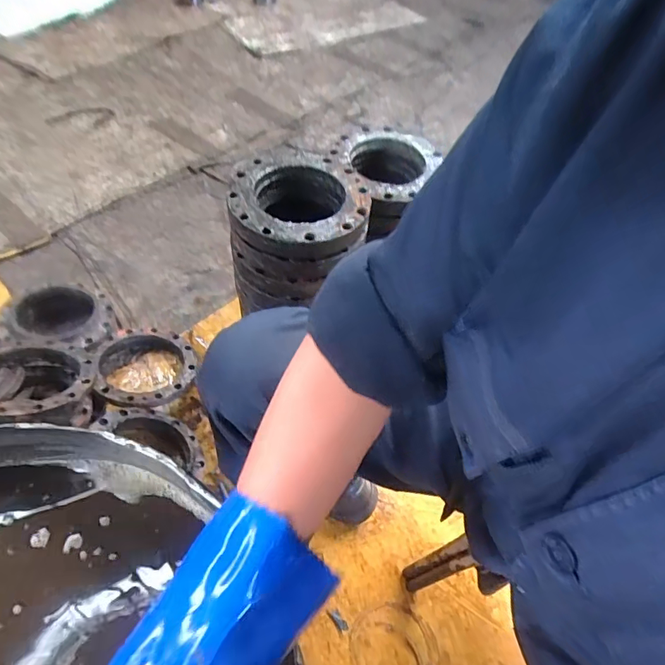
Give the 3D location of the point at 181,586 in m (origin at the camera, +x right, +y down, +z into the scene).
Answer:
(-0.092, 0.155, 0.276)

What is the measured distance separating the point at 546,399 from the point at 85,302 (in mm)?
1002

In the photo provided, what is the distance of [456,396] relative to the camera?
271 mm

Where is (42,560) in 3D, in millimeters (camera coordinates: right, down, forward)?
(-273, 215, 427)

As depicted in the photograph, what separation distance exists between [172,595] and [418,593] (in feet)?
1.82

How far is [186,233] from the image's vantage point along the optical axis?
3.924ft

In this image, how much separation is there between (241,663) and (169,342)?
2.577 feet

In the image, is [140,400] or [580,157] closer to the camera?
[580,157]

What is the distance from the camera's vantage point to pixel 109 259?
3.810 feet

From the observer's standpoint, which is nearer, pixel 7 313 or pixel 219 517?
pixel 219 517

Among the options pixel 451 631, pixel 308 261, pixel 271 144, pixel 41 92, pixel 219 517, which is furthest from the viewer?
pixel 41 92

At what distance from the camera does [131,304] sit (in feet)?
3.42

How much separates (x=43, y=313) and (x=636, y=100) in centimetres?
108.7

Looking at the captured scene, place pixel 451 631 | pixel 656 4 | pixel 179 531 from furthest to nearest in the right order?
pixel 451 631 > pixel 179 531 > pixel 656 4

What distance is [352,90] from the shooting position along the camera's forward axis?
1.52 meters

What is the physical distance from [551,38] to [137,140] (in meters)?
1.69

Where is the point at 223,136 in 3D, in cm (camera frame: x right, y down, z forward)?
(-37.0, -66.3, 153.6)

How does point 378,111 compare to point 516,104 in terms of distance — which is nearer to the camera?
point 516,104

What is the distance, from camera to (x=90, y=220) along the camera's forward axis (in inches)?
50.74

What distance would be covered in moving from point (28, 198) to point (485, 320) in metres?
1.48

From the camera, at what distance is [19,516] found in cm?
45.1

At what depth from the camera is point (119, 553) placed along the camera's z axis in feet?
1.42

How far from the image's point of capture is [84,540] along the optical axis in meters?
0.44
